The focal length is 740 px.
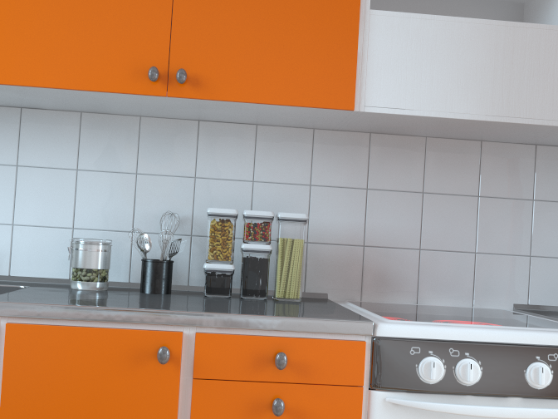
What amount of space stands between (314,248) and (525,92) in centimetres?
79

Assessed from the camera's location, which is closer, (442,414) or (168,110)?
(442,414)

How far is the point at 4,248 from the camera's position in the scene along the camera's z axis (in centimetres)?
230

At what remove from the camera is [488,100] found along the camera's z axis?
2103mm

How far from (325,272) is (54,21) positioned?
3.66ft

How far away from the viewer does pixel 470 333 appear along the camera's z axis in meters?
1.74

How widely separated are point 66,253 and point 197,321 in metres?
0.81

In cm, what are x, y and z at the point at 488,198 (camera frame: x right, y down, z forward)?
(69, -4, 245)

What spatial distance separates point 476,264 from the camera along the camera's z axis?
2.44 meters

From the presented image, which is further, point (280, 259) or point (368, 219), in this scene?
point (368, 219)

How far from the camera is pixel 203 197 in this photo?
7.74 ft

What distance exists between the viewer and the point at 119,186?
234 cm

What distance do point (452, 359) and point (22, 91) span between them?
135cm

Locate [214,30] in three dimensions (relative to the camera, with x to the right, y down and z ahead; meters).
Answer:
(-0.18, -0.49, 2.02)

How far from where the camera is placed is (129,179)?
7.68 feet

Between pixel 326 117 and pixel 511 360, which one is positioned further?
pixel 326 117

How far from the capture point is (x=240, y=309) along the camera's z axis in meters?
1.80

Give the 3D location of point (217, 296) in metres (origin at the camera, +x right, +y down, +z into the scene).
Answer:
(-0.18, 0.25, 2.14)

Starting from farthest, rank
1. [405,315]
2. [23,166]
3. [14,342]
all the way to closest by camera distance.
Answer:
[23,166] > [405,315] > [14,342]

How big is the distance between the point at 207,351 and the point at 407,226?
0.98 metres

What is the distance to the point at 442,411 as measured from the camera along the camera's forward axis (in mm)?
1681

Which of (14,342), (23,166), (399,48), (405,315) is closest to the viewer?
(14,342)

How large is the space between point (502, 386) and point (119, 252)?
123 centimetres
